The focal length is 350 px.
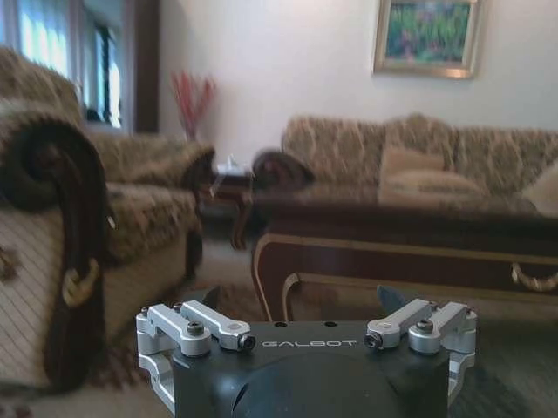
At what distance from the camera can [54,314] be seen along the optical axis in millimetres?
772

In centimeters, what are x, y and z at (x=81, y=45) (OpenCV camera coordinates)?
(-151.2, -127.9, 256.9)

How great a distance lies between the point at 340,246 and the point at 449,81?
251.7cm

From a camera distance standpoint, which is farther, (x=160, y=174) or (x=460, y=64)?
(x=460, y=64)

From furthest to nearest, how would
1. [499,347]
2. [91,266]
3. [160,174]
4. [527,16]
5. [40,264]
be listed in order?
[527,16]
[160,174]
[499,347]
[91,266]
[40,264]

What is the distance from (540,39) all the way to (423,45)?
87.0 centimetres

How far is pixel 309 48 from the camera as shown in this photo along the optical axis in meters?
2.796

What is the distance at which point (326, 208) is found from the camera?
0.798 metres

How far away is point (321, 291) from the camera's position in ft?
5.299

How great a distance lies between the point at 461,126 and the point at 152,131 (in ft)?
8.306

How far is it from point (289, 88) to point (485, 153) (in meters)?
1.574

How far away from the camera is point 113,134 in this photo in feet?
5.213

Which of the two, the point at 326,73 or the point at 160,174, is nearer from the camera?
the point at 160,174

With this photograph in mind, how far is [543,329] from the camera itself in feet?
4.479

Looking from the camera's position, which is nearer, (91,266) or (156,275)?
(91,266)

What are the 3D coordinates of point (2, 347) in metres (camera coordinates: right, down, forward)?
(-0.616, 0.294, 0.751)

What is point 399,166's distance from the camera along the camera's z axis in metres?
2.438

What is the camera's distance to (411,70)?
2736mm

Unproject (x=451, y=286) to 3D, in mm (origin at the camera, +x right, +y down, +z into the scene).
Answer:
(409, 173, 825)

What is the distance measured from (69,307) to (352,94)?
2.585 meters

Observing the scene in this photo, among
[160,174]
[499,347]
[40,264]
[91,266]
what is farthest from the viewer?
[160,174]

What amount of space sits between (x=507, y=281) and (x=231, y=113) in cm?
253.9

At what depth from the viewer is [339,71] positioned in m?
2.796
